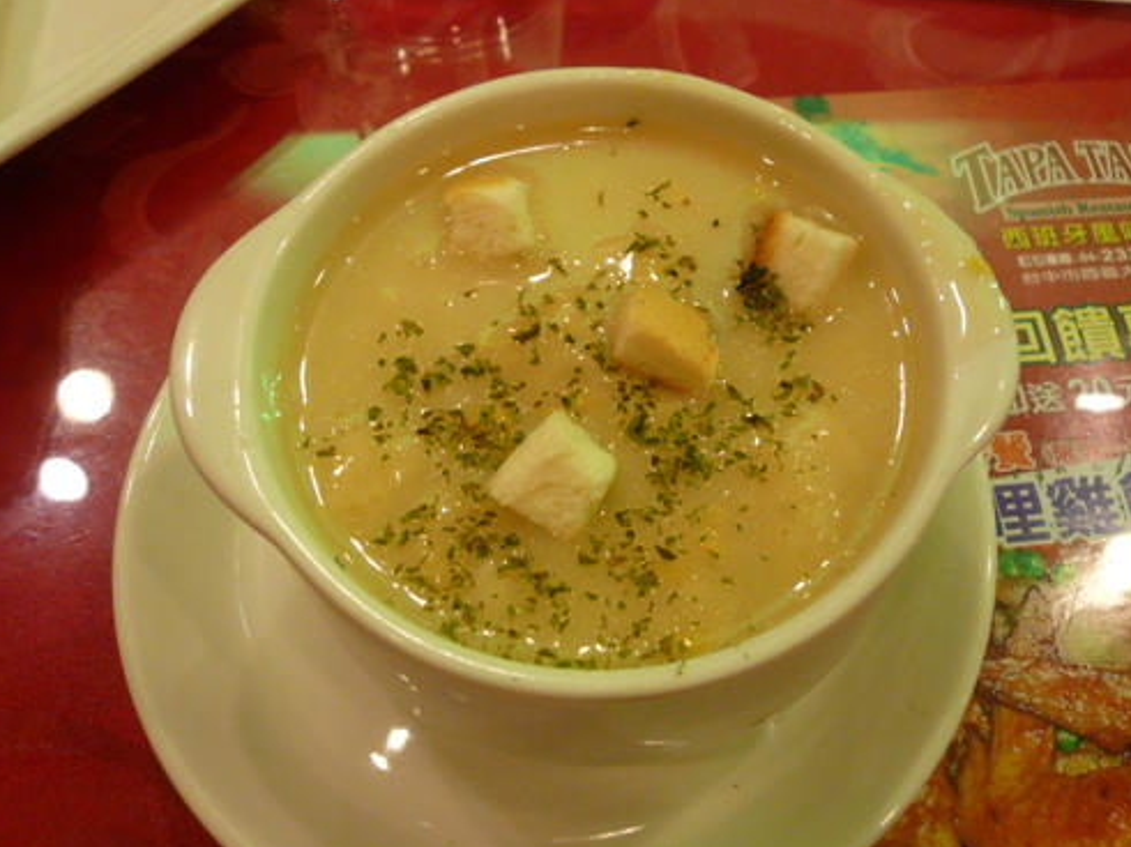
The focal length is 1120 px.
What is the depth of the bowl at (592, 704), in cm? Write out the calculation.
Edges: (346, 153), (834, 668)
Physical size ~ 12.2 cm
Size in pixels = sqrt((834 - 346)**2 + (668 - 153)**2) = 709 px
Distance = focal length * physical size / size in pixels = 1120 * 12.2 / 709 = 19.3 cm
